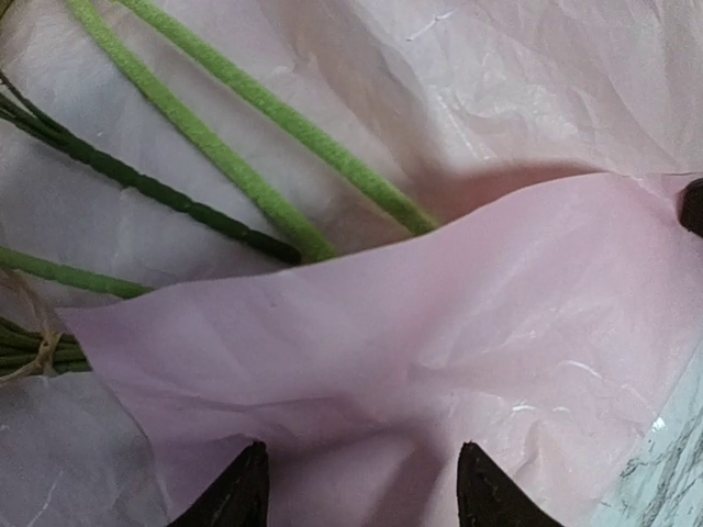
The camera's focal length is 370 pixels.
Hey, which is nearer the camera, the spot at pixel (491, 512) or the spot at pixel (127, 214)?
spot at pixel (491, 512)
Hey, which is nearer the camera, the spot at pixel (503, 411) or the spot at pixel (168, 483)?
spot at pixel (168, 483)
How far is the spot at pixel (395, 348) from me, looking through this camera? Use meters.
0.100
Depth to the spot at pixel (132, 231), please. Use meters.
0.095
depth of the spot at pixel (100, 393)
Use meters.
0.088
